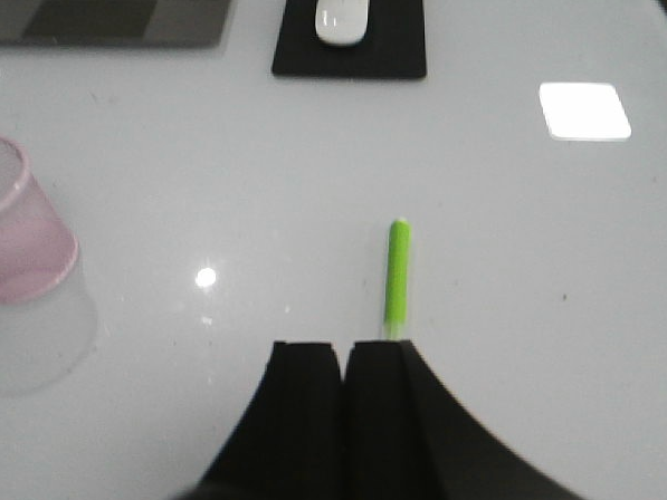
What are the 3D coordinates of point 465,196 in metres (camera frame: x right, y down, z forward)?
(0.113, -0.045, 0.469)

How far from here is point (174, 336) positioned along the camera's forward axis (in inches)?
15.73

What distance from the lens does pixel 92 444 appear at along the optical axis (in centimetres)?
35.8

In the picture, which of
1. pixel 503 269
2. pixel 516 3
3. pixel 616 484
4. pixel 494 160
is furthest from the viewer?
pixel 516 3

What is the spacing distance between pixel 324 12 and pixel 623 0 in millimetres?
351

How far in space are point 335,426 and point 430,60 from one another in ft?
1.79

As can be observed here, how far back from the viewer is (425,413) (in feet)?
0.30

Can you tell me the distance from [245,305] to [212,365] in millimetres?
50

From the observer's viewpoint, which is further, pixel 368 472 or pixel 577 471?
pixel 577 471

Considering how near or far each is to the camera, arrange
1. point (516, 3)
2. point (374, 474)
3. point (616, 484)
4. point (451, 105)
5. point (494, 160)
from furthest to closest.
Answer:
point (516, 3)
point (451, 105)
point (494, 160)
point (616, 484)
point (374, 474)

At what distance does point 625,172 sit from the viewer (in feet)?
1.58

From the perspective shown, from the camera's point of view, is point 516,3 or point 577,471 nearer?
point 577,471

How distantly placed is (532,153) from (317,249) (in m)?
0.22

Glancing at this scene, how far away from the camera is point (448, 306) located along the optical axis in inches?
16.17

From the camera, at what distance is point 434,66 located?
1.870 ft

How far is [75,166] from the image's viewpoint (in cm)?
49.5

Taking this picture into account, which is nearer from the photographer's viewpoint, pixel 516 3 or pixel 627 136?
pixel 627 136

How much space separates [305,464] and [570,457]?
323 mm

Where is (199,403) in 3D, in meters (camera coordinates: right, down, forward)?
(-0.089, 0.102, 0.372)

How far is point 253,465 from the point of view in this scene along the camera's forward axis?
8.0cm

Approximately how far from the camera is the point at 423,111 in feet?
1.75

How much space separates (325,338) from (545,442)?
15.7 cm

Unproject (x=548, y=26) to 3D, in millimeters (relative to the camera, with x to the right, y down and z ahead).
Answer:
(238, -248, 608)
